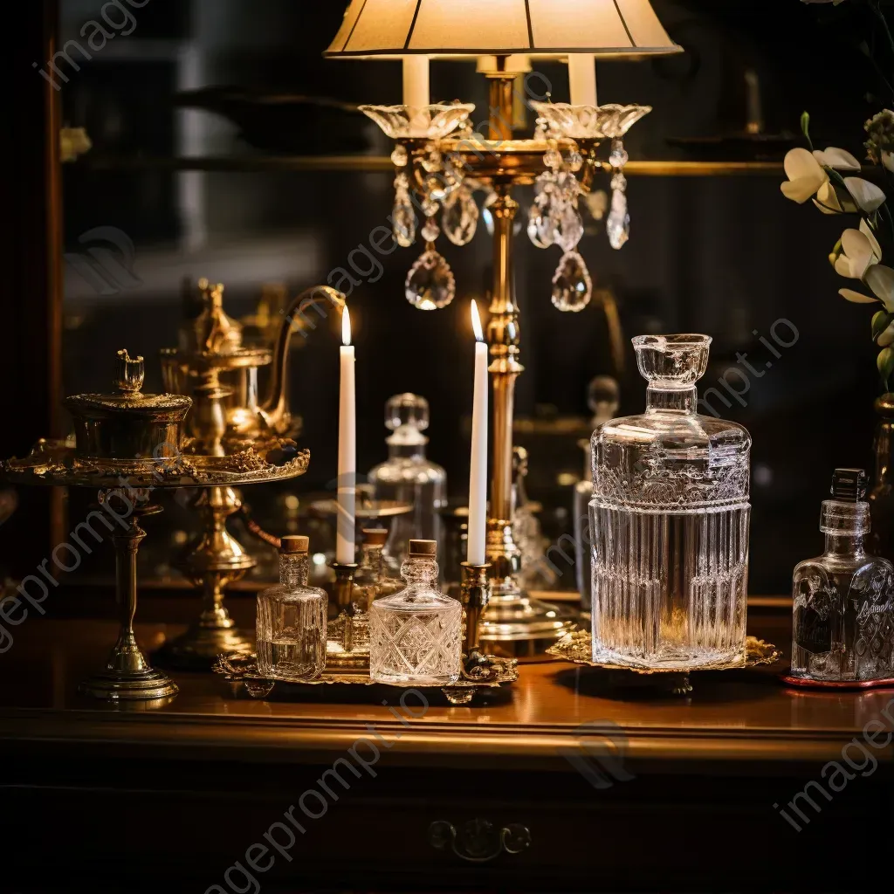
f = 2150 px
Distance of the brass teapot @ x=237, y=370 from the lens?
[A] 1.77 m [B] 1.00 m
A
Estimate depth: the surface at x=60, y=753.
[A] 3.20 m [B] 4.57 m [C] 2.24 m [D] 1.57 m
D
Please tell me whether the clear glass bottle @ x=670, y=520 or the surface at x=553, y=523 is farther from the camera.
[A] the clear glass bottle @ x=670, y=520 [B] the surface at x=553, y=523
B
